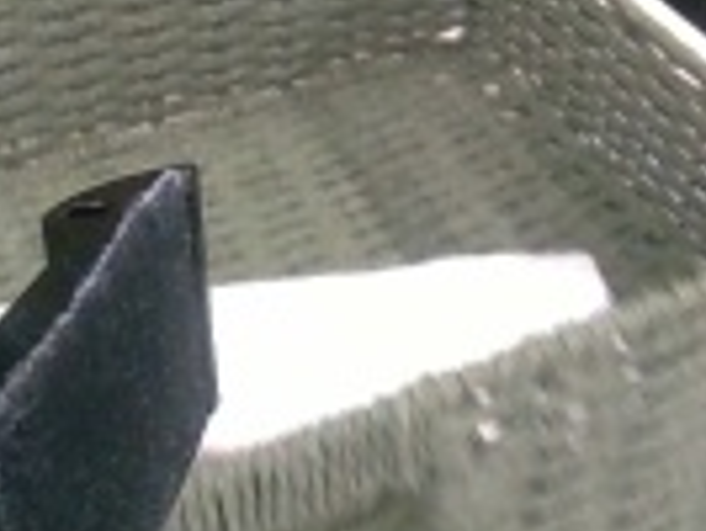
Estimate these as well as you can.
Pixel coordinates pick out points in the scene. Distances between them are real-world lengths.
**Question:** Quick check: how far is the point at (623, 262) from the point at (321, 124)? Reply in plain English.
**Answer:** Just about 13.2 cm.

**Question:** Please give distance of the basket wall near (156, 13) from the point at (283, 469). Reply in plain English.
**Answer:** Estimated: 25.9 cm.

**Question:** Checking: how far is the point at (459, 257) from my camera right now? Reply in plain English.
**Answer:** The depth is 38.6 cm.

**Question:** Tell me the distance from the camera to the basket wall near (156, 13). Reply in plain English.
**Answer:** It's 41.5 cm away.

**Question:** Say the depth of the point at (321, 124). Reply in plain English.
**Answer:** Roughly 44.4 cm from the viewpoint.

